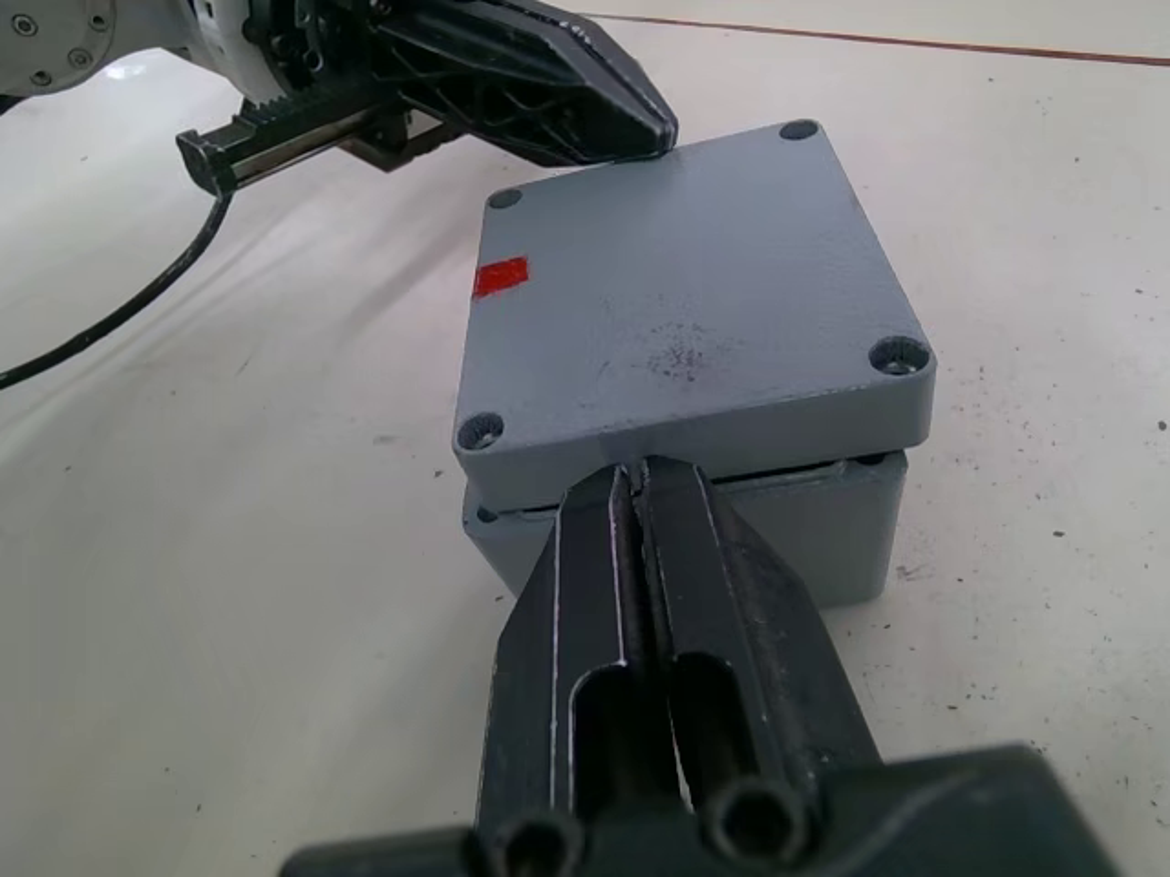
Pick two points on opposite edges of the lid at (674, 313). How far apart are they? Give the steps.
Physical size ~ 6.6 cm
Edges: (465, 347), (896, 278)
Size in pixels = sqrt((896 - 465)**2 + (347 - 278)**2) = 436 px
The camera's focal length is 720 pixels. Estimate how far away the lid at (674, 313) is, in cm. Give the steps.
Distance = focal length * physical size / size in pixels = 720 * 6.6 / 436 = 10.9 cm
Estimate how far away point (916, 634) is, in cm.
12.2
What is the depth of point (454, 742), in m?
0.124
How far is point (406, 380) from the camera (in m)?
0.185
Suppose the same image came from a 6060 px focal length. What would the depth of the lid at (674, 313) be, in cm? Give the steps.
Distance = focal length * physical size / size in pixels = 6060 * 6.6 / 436 = 91.7 cm
